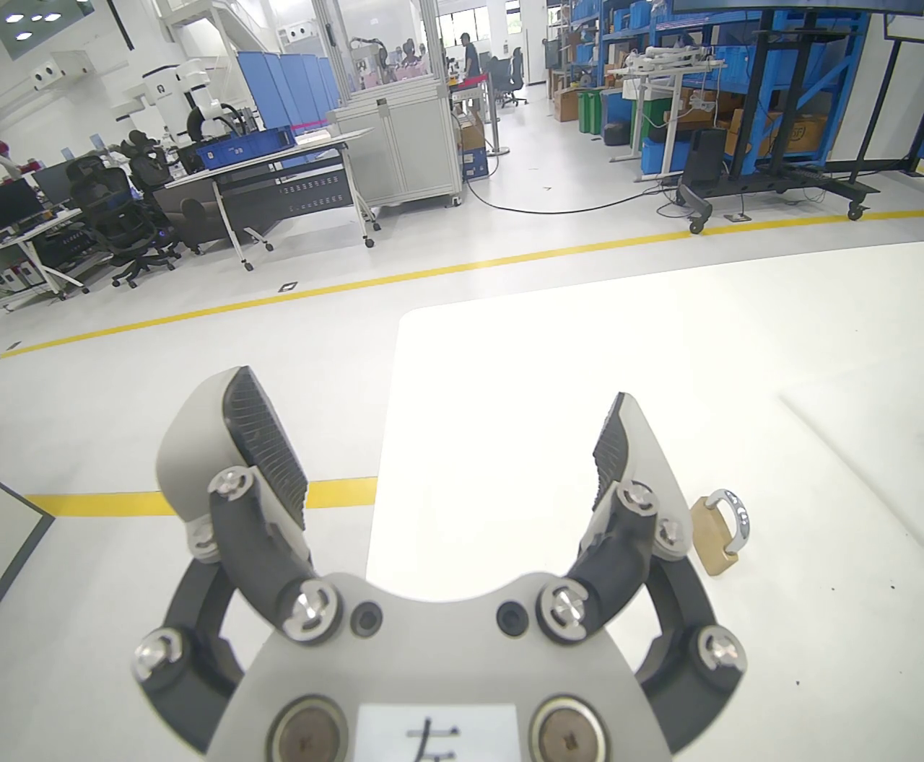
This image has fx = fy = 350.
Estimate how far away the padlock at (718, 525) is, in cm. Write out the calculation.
True span ≈ 4.4 cm
Edges: (706, 496), (735, 562)
Span in the image = √((735 - 706)² + (562 - 496)²) = 72 px
Depth = focal length × true span / span in the image = 350 × 4.4 / 72 = 21.4 cm
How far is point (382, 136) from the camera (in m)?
2.757
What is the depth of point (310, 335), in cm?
193.1
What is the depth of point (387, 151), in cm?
283.9
